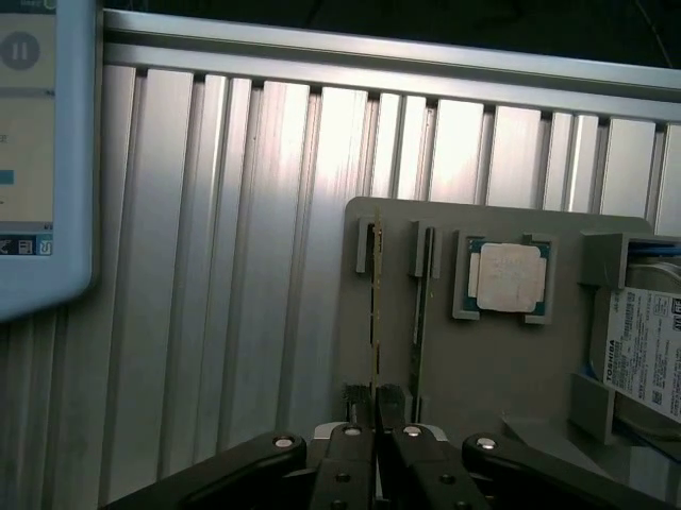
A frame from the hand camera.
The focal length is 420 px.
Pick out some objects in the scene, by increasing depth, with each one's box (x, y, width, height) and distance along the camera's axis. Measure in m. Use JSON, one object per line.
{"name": "light blue tablet device", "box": [0, 0, 101, 322], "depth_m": 0.254}
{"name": "gray plastic tray", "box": [333, 198, 318, 245], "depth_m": 0.280}

